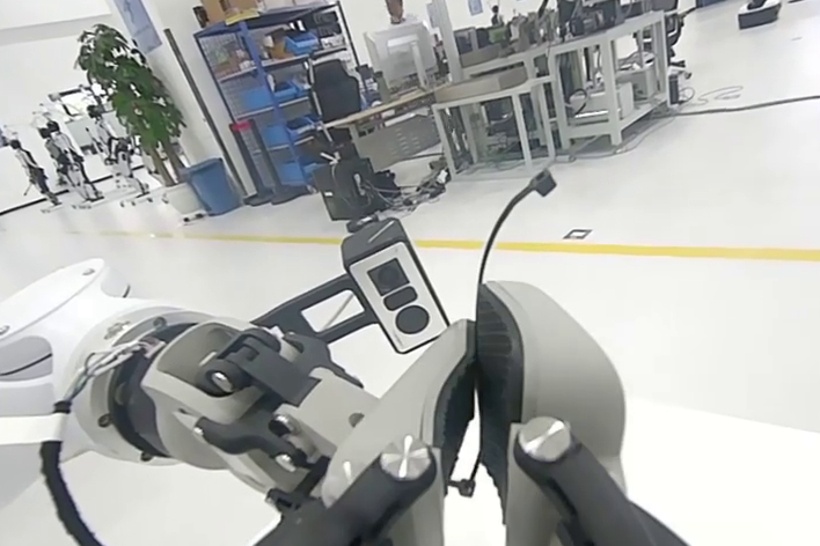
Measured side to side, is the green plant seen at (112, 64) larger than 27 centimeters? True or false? True
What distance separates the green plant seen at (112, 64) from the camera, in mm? 4486 millimeters
